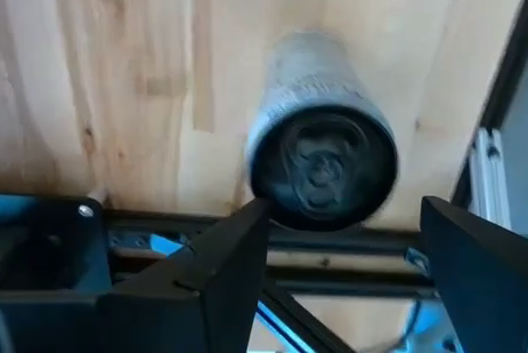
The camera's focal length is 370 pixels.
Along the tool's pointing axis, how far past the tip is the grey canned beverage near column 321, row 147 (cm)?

2.5 centimeters

